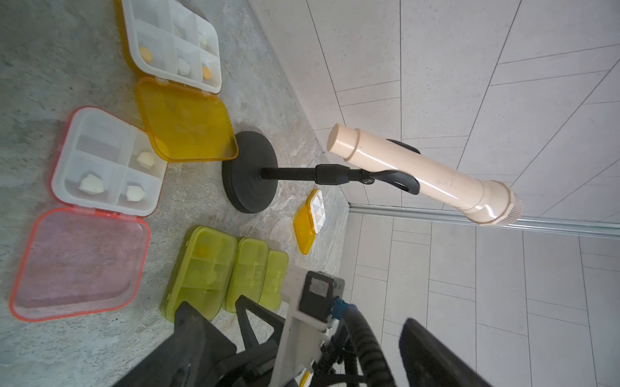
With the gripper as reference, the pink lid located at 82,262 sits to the left.
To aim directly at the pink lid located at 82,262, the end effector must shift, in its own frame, down.
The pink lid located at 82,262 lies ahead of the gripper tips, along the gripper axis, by 6 centimetres.
